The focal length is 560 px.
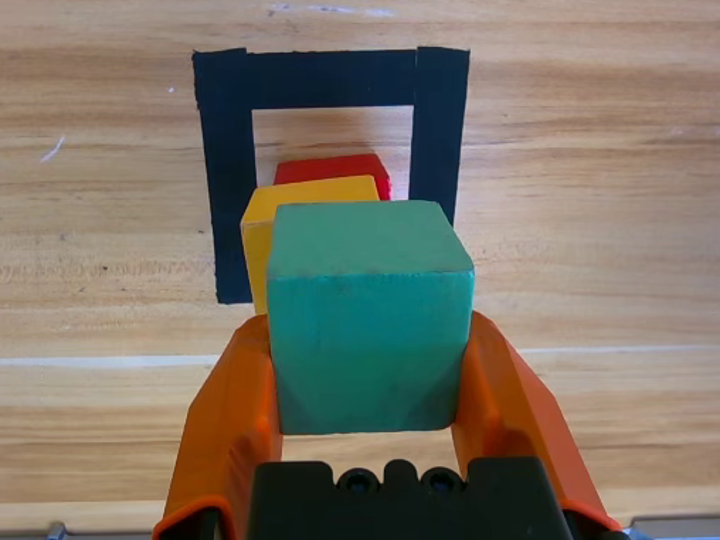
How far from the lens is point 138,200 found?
225 millimetres

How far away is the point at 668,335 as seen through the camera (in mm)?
270

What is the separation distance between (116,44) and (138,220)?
0.067 meters

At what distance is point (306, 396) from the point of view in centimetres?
11.4

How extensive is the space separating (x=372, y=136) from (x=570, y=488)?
165 millimetres

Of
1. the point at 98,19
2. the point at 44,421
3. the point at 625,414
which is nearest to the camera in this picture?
the point at 98,19

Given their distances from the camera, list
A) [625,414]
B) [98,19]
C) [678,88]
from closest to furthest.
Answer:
[98,19] < [678,88] < [625,414]

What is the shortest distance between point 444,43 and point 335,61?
0.041m

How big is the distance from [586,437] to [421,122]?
0.186 m

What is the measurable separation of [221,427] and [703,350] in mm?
263

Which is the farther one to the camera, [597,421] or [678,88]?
[597,421]

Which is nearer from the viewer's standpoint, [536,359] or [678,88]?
[678,88]

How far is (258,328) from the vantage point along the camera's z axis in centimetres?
12.3

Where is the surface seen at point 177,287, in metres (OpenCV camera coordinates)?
(-0.080, 0.008, 0.241)

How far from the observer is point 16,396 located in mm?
256

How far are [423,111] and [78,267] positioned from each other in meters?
0.158

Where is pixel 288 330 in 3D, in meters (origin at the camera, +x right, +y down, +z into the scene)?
(-0.014, 0.012, 0.107)

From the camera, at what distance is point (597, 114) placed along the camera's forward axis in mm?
227

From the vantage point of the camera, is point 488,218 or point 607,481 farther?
point 607,481

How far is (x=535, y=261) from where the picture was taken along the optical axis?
25.0 centimetres

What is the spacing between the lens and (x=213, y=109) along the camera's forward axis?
21.4cm

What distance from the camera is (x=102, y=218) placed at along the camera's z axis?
0.227 metres

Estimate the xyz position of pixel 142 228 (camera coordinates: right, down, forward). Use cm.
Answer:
(-9.1, -1.7, 23.0)
